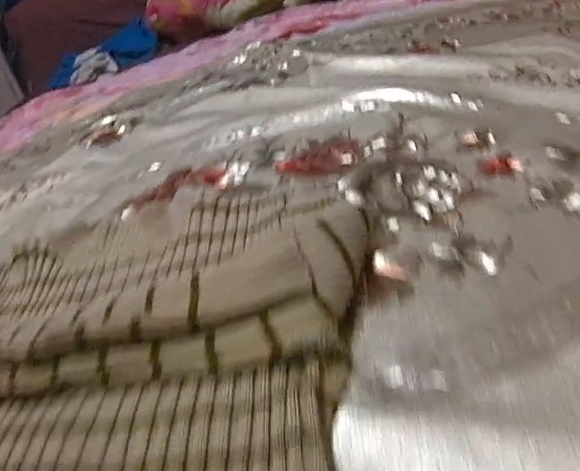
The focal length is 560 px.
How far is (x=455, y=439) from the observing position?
0.674 ft

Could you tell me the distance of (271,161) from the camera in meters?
0.493

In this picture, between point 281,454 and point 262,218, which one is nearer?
point 281,454

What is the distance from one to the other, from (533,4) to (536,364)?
71.0 centimetres

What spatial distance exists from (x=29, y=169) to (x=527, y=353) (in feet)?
2.276

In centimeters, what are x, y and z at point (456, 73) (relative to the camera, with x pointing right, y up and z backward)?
(17.5, 17.7, -56.4)

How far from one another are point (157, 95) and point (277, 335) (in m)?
0.654

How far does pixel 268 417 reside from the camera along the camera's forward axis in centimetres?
22.6

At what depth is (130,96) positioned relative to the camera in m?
0.889

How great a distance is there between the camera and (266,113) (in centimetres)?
59.1

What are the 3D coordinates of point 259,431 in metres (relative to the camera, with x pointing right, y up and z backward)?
(-0.012, -0.080, -0.220)

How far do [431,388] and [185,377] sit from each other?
11.8 centimetres

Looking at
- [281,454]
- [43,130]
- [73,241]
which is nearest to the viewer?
[281,454]

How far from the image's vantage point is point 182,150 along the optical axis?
58.8cm

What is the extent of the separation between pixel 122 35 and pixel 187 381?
192.5 cm

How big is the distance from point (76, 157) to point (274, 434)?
1.905 feet

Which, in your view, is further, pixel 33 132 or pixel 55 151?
pixel 33 132

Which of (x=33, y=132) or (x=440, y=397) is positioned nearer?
(x=440, y=397)

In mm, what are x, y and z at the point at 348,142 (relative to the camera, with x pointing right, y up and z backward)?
(51, 82, -484)

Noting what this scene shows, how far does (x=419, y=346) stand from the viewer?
0.257 metres

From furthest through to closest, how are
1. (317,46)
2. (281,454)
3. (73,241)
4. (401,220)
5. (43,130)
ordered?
(43,130)
(317,46)
(73,241)
(401,220)
(281,454)

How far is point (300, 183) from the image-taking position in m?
0.442

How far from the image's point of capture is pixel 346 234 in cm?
32.3
